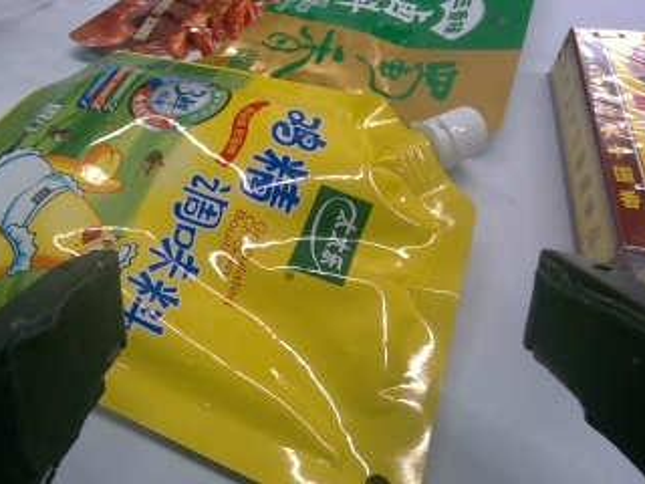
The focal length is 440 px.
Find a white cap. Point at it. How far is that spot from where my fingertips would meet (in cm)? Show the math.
Where the fingertips would meet: at (320, 267), depth ≈ 11.2 cm
White cap: at (454, 130), depth ≈ 16.3 cm
Forward = object depth - fingertip depth = 16.3 - 11.2 = 5.1 cm
Right of the fingertips ≈ 5.4 cm
Down from the fingertips ≈ -4.8 cm
Straight-line distance = √(forward² + right² + down²) = √(5.1² + 5.4² + (-4.8)²) = 8.8 cm
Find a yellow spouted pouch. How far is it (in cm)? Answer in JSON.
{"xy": [279, 210], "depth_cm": 15.0}
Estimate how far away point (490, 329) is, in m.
0.142
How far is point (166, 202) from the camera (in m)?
0.155
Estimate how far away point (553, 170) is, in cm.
17.8
